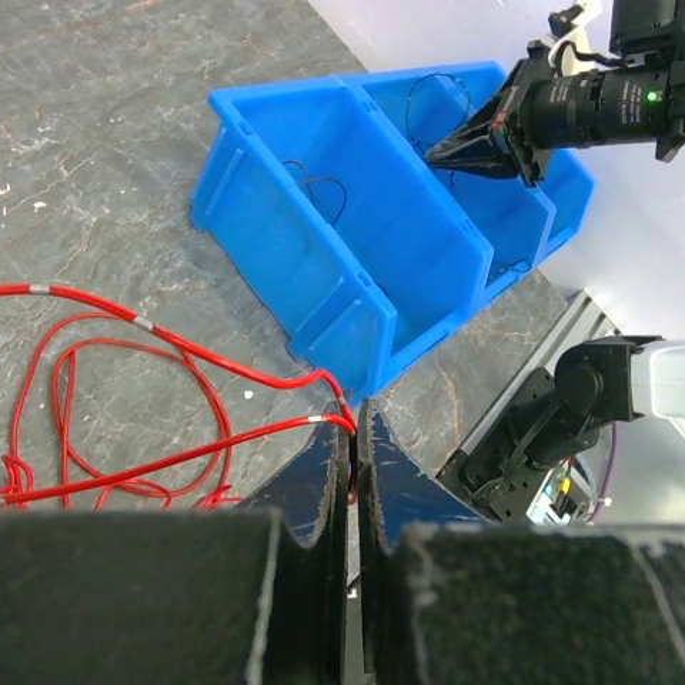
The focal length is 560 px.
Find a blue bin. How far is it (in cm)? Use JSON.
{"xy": [406, 277], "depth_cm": 52.2}
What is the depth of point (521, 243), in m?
0.60
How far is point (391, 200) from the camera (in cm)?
49.9
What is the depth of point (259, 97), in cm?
41.1
